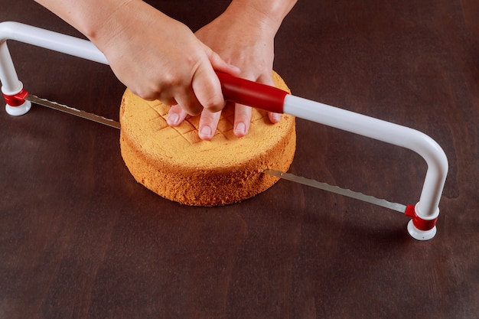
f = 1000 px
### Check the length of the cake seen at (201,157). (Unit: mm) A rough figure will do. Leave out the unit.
190

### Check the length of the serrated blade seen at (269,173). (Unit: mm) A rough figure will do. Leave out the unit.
442

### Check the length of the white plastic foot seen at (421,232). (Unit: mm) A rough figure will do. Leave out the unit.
29

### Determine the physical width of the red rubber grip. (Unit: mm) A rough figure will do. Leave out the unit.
26

